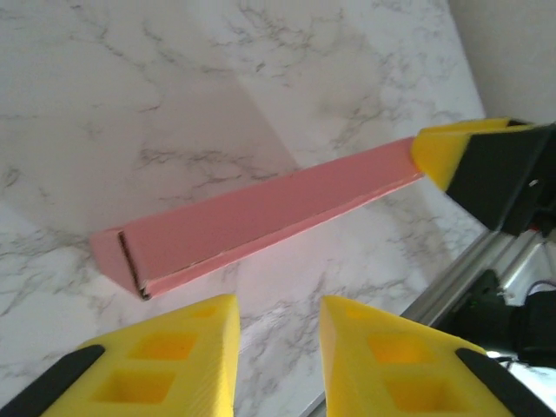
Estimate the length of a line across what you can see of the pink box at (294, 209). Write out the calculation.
Physical size ≈ 21.7 cm
Edge pixels: (102, 272), (418, 169)
Size in the image = √((418 − 102)² + (272 − 169)²) = 332 px
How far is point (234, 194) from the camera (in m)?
0.155
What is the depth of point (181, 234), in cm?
13.9
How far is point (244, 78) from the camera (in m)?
0.319
